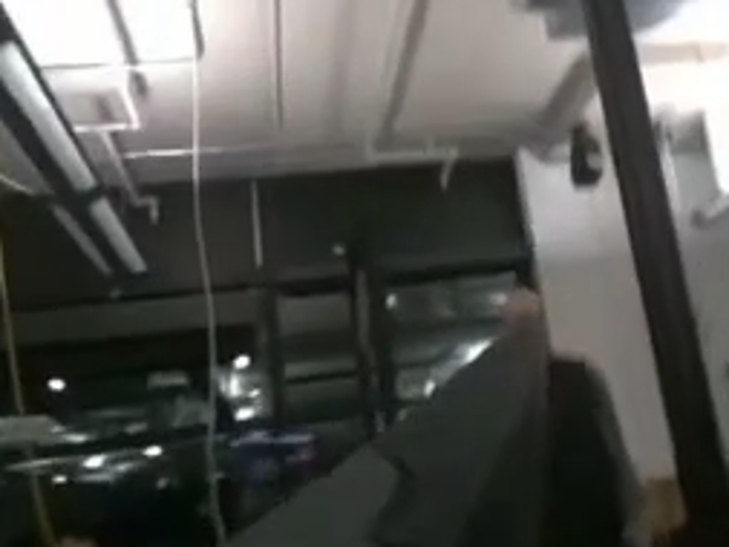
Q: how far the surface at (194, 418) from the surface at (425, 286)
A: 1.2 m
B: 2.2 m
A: A: 1.2 m
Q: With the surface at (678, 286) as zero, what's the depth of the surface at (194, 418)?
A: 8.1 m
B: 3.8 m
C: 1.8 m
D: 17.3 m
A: B: 3.8 m
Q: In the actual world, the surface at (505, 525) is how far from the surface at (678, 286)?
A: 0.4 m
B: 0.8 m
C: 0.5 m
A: B: 0.8 m
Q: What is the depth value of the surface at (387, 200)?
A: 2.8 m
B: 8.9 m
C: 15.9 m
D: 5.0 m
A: D: 5.0 m
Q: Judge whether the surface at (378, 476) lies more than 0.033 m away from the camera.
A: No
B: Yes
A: B: Yes
